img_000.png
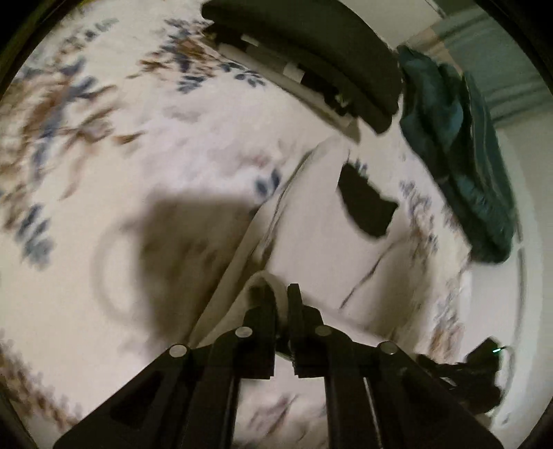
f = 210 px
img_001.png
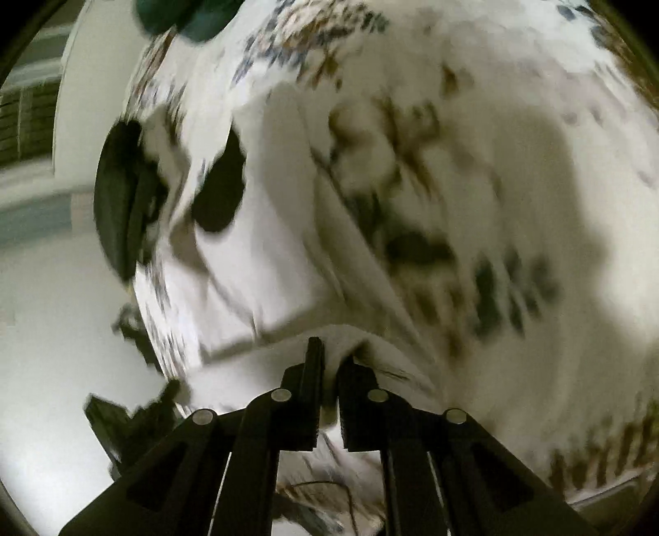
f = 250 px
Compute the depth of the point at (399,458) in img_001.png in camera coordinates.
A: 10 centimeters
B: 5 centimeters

B

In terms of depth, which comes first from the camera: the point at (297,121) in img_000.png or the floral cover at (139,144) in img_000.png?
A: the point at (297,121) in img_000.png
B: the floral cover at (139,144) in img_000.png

B

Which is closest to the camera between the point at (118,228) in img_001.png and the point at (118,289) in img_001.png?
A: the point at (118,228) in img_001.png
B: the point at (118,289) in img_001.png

A

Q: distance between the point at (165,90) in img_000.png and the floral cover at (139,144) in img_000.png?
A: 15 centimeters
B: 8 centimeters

B

